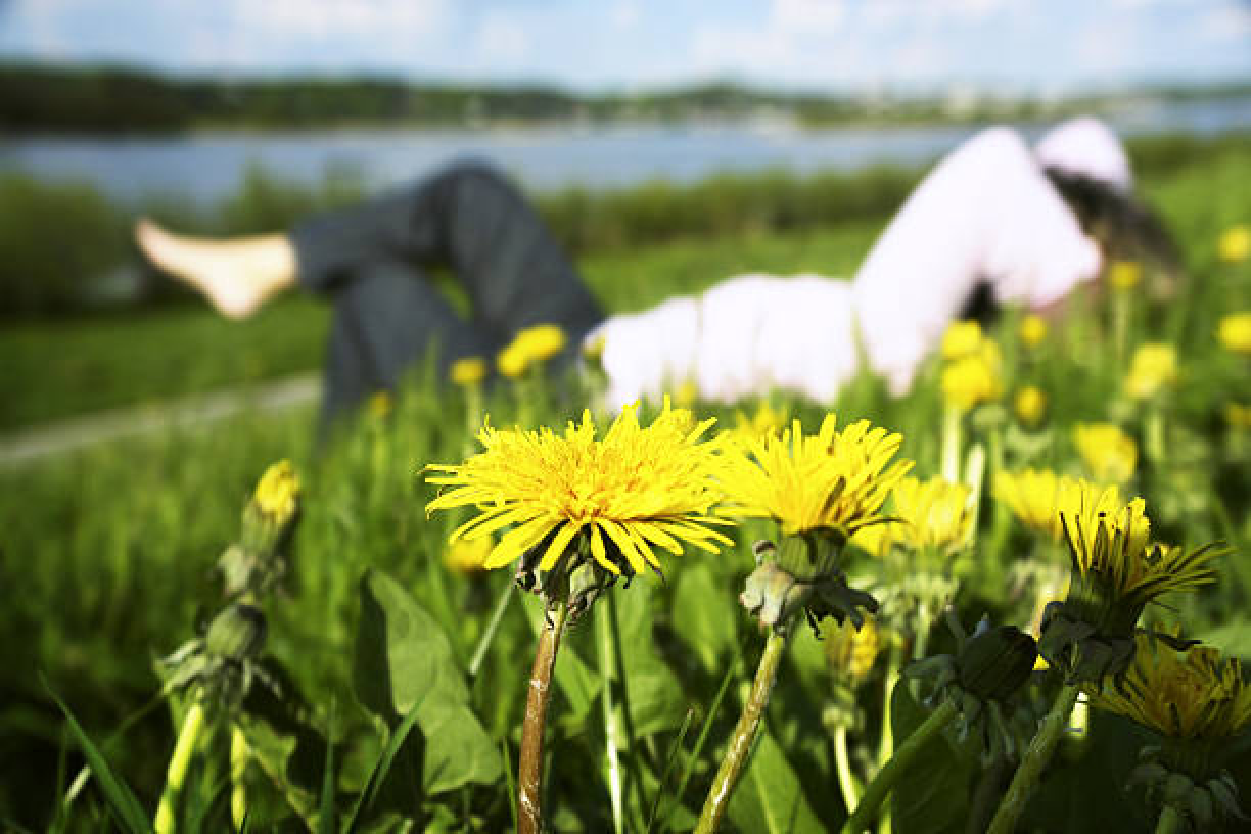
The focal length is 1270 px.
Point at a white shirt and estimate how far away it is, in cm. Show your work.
Location: (882, 299)
Edge pixels: (608, 397), (1127, 180)
Size in pixels = sqrt((1127 - 608)^2 + (397 - 180)^2) = 563 px
True size ≈ 74.7 cm
Distance = focal length * true size / size in pixels = 1270 * 74.7 / 563 = 168.5 cm
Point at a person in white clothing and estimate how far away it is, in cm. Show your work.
Location: (710, 332)
Edge pixels: (162, 266), (1160, 234)
Size in pixels = sqrt((1160 - 162)^2 + (266 - 234)^2) = 999 px
True size ≈ 137.7 cm
Distance = focal length * true size / size in pixels = 1270 * 137.7 / 999 = 175.1 cm
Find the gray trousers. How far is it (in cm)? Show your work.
Location: (407, 295)
Edge pixels: (305, 287), (559, 246)
Size in pixels = sqrt((559 - 305)^2 + (287 - 246)^2) = 257 px
True size ≈ 41.4 cm
Distance = focal length * true size / size in pixels = 1270 * 41.4 / 257 = 204.6 cm
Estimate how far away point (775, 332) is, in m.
1.69
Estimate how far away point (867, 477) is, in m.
0.70
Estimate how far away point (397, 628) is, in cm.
82.3
